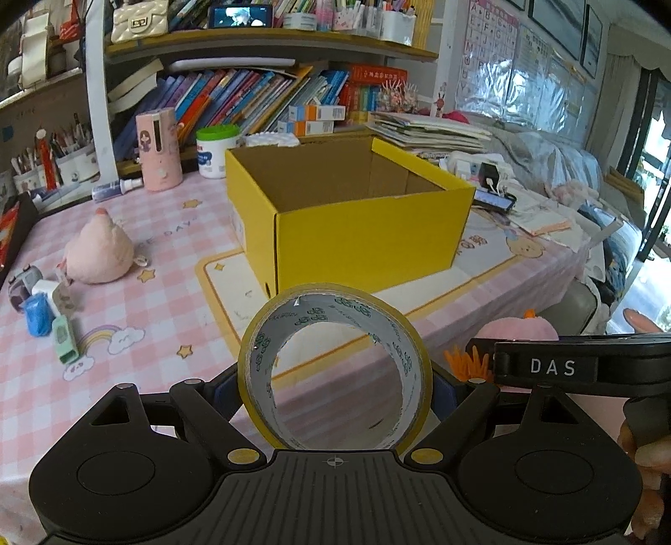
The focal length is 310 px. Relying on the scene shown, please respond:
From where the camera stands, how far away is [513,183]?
2.324 ft

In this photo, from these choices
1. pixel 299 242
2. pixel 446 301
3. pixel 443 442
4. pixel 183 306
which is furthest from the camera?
pixel 446 301

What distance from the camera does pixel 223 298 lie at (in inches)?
12.86

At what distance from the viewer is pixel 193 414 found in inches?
2.95

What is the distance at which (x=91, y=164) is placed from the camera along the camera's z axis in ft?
1.93

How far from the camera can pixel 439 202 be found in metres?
0.31

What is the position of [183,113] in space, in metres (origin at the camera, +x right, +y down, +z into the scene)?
(-0.366, -0.422, 0.598)

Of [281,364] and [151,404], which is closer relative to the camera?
[151,404]

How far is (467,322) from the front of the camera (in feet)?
1.15

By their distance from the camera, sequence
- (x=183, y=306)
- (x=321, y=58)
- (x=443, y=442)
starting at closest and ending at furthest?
(x=443, y=442), (x=183, y=306), (x=321, y=58)

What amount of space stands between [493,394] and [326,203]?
45.5cm

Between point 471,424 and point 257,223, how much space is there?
25.9 cm

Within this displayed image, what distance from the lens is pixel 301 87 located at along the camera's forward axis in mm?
710

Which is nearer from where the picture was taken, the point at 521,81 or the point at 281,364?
the point at 281,364

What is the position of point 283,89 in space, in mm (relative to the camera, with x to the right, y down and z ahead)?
(-140, -523, 692)

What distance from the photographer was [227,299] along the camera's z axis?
326 mm

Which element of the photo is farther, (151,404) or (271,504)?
(151,404)

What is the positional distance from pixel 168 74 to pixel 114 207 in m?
0.35

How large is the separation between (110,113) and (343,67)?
2.187 feet

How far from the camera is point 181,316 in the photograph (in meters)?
0.30

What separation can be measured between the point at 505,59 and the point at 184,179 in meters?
1.75

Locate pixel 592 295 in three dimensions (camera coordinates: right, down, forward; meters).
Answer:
(0.742, 0.018, 0.687)

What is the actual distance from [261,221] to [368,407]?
21.3cm
